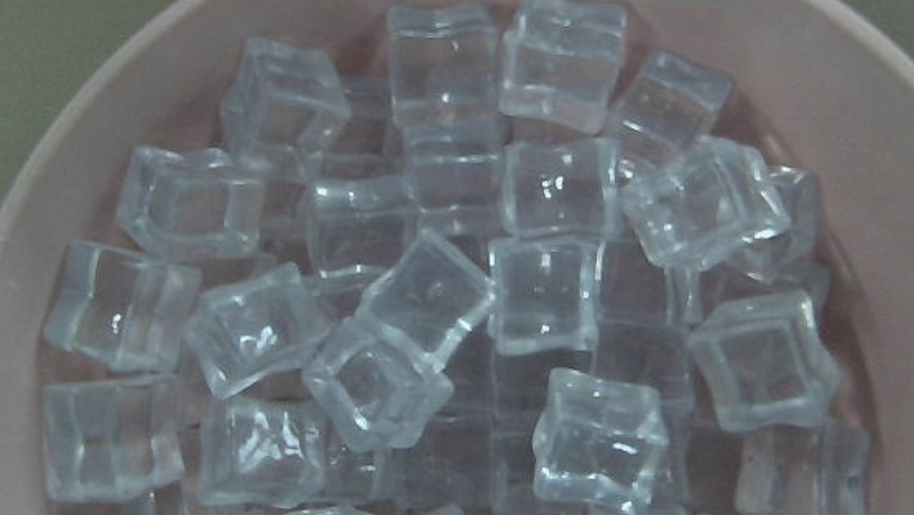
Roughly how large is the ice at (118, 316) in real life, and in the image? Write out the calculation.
True size ≈ 2.3 cm
Edges: (104, 363), (137, 254)
Apparent size = √((137 − 104)² + (363 − 254)²) = 114 px
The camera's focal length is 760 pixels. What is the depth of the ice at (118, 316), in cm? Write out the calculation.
Distance from the camera = focal length × true size ÷ apparent size = 760 × 2.3 ÷ 114 = 15.3 cm
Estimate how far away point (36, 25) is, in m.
0.26
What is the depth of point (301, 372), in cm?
16.7
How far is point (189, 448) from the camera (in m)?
0.17
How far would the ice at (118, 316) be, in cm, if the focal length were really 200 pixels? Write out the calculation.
Distance from the camera = focal length × true size ÷ apparent size = 200 × 2.3 ÷ 114 = 4.0 cm
